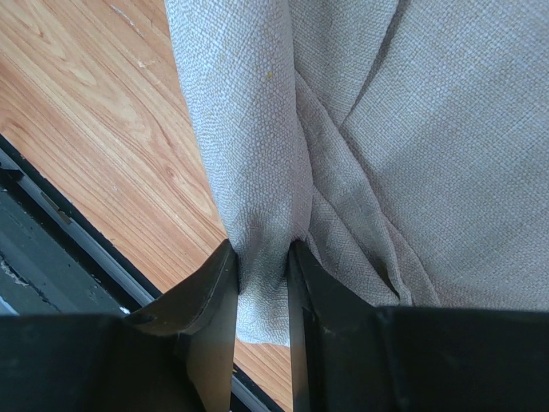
Question: From where this photo was taken, how far away is the spot at <275, 161> in centimeters? Just the number.
Answer: 11.5

Question: How much distance separates the camera from the spot at <14, 142> in centimeters? Just the number.
Answer: 21.1

Question: Need to know how much deeper the spot at <128, 271> is than the spot at <263, 301>. (in centimeters) Just the number.
Answer: 9.4

Question: distance from camera to the spot at <128, 306> in centimeters? Just the number.
Answer: 23.8

Question: Quick check: how far is the spot at <14, 142> from the spot at <128, 306> in centimeters? Just the number.
Answer: 12.2

Question: What's the distance from my viewpoint to the spot at <448, 201> in centimeters? Just the number.
Answer: 12.3

